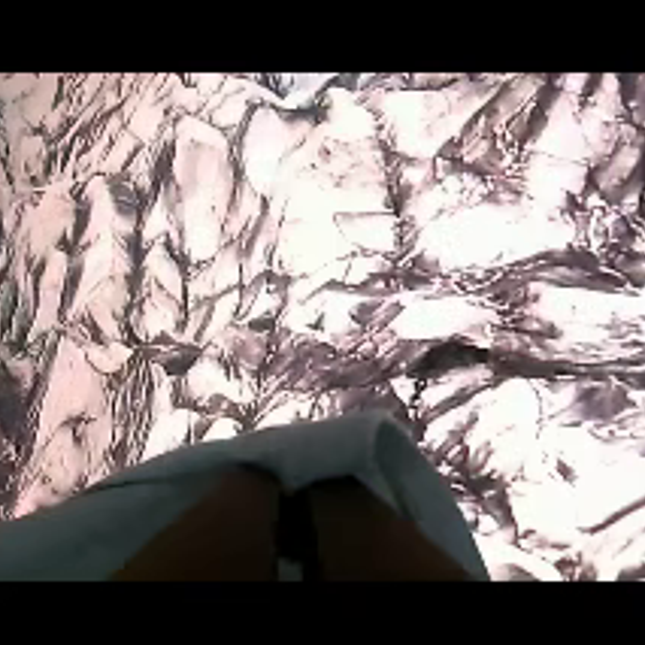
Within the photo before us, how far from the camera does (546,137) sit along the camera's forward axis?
0.256 meters

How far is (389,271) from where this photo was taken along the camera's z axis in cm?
26.5

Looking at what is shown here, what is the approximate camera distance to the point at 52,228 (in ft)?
1.026

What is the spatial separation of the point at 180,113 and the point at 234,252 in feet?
0.222

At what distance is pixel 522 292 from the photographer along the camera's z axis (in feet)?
0.823

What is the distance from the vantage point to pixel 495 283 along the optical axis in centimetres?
25.4

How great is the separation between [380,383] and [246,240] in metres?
0.080

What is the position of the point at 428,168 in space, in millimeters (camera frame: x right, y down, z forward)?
(39, -57, 266)

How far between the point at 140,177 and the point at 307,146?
0.250 feet

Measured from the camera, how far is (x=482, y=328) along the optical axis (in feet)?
0.829

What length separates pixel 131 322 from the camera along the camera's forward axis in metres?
0.294

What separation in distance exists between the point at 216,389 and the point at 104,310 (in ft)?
0.213

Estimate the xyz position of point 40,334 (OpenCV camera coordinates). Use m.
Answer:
(-0.128, 0.005, 0.308)

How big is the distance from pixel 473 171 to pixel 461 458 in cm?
10.4

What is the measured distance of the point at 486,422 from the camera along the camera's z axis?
0.248 m

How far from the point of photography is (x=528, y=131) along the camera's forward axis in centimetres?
25.8

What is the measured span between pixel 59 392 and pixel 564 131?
0.749ft

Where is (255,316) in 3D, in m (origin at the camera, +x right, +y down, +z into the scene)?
(-0.027, -0.002, 0.278)
